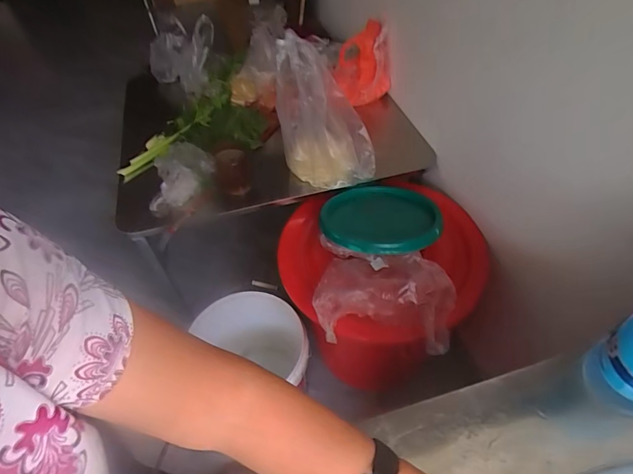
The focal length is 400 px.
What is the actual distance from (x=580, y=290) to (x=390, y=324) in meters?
0.479

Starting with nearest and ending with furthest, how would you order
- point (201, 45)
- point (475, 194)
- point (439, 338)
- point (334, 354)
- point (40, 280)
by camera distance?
point (40, 280), point (439, 338), point (475, 194), point (334, 354), point (201, 45)

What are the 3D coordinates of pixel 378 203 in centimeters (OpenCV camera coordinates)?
(16.5, -8.8, 105.9)

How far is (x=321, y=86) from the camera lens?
34.40 inches

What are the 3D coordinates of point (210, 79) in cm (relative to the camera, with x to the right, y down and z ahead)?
(-35.9, -53.4, 135.0)

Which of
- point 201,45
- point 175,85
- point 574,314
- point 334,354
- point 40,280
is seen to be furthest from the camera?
point 175,85

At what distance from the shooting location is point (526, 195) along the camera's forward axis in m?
0.979

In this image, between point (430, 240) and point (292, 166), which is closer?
point (430, 240)

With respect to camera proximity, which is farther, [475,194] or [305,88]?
[475,194]

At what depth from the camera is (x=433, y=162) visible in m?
1.108

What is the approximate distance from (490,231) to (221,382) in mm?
968

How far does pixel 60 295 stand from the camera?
0.220m

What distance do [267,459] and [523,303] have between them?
3.077 feet

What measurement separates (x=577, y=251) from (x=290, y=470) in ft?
2.818

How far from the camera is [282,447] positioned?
0.314 m

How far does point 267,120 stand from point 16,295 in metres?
1.125

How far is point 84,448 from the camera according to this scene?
24.8 centimetres

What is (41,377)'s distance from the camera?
0.217 metres

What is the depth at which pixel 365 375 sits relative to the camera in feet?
4.011

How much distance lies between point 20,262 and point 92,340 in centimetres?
5.8

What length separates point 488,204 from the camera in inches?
41.74

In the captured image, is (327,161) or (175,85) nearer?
(327,161)

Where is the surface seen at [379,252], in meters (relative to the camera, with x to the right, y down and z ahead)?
(0.135, 0.033, 0.857)
